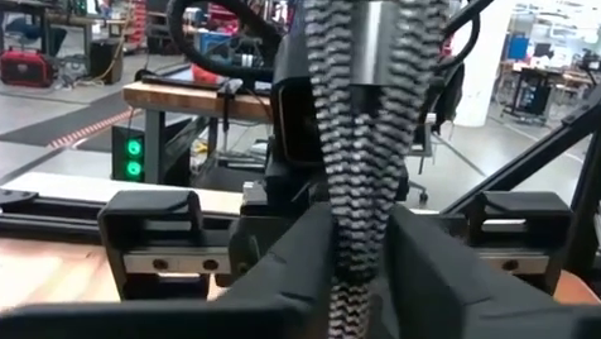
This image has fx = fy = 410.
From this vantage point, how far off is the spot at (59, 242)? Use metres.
0.48 meters
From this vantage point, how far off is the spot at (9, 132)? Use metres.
3.28 meters
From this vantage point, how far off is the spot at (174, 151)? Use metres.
1.93 meters
